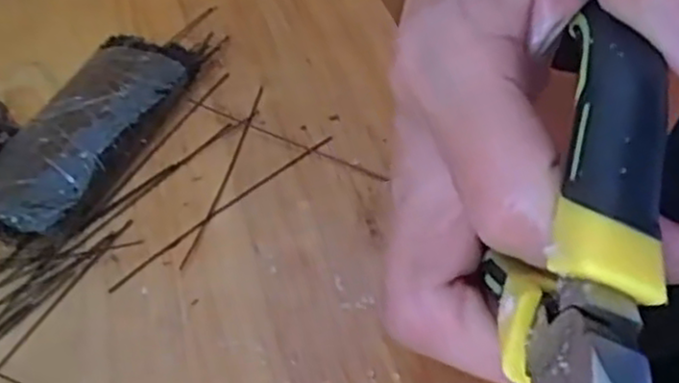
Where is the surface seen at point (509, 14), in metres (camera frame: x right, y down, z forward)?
(0.037, -0.039, 0.162)

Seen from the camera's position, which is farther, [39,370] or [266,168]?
[266,168]

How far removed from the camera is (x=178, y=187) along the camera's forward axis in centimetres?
26.6

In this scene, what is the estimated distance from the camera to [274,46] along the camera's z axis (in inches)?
13.08

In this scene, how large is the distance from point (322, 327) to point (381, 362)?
0.067ft

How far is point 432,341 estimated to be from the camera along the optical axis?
0.550 feet

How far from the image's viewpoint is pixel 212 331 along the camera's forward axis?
0.22 metres

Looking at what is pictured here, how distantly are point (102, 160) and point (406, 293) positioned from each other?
137mm

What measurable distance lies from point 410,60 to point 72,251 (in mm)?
138

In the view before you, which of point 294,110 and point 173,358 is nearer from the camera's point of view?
point 173,358

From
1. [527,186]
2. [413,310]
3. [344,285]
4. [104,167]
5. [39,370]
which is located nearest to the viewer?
[527,186]

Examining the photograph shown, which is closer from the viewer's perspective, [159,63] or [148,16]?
[159,63]

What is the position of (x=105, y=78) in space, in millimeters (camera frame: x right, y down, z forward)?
(-90, -43, 283)

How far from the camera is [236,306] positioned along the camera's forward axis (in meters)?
0.23

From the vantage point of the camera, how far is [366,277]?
236 mm

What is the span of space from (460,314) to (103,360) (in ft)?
0.35

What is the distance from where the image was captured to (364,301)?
229 mm

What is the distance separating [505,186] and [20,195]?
0.543 feet

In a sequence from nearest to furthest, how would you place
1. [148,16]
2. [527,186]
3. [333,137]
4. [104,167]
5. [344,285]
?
1. [527,186]
2. [344,285]
3. [104,167]
4. [333,137]
5. [148,16]

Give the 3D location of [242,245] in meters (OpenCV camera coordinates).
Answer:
(-0.032, 0.018, 0.245)

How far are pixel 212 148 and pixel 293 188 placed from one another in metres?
0.04

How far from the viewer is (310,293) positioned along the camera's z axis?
0.23m

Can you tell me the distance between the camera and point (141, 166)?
0.27 metres
